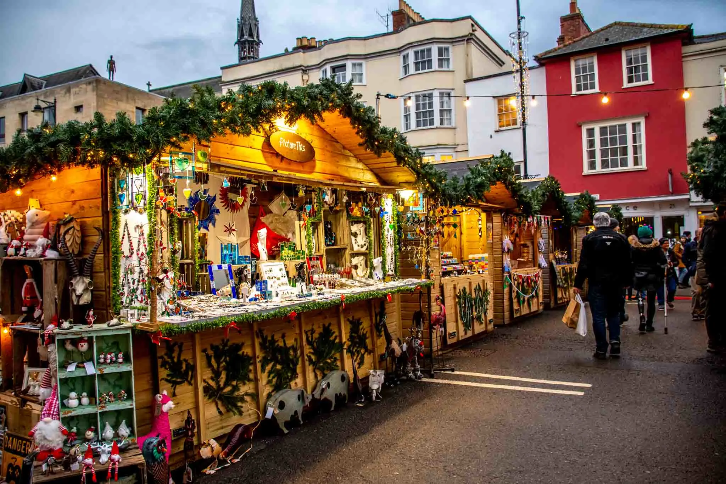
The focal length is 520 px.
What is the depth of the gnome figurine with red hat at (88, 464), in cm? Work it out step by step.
Opposite edges: (89, 444), (93, 482)
Physical span ~ 24.7 cm
Apparent span = sqrt((93 - 89)**2 + (482 - 444)**2) = 38 px
Depth = focal length * physical span / apparent span = 520 * 24.7 / 38 = 338.0 cm
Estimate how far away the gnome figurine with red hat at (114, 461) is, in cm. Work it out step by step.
Opposite edges: (113, 441), (109, 481)
Physical span ~ 27.1 cm
Apparent span = sqrt((113 - 109)**2 + (481 - 441)**2) = 40 px
Depth = focal length * physical span / apparent span = 520 * 27.1 / 40 = 352.3 cm
